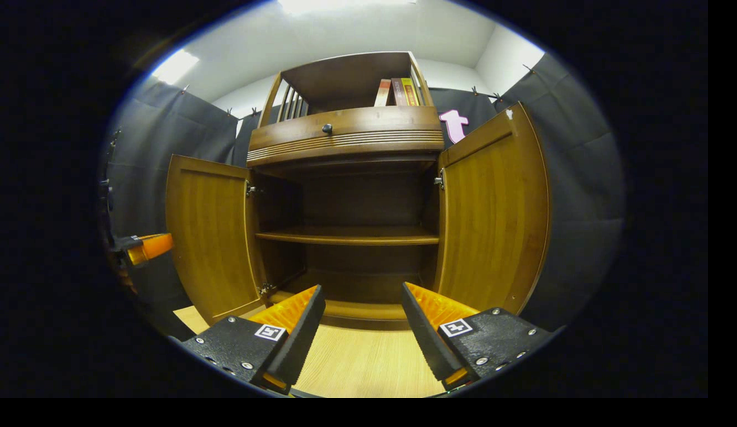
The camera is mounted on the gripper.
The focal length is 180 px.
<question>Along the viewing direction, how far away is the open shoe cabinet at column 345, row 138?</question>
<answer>around 44.7 cm</answer>
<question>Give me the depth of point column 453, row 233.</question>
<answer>around 33.0 cm</answer>
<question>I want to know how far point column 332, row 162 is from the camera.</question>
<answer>around 47.5 cm</answer>
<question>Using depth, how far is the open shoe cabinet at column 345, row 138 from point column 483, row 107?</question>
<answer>around 116.3 cm</answer>
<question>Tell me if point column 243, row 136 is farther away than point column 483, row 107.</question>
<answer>yes</answer>
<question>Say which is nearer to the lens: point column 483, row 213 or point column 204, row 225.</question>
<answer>point column 483, row 213</answer>
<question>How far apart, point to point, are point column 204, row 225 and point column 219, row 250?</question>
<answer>around 9.6 cm</answer>
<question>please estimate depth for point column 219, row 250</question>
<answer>around 38.1 cm</answer>
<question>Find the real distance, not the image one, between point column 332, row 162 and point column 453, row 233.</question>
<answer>around 36.7 cm</answer>
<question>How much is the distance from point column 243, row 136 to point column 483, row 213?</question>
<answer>around 173.6 cm</answer>
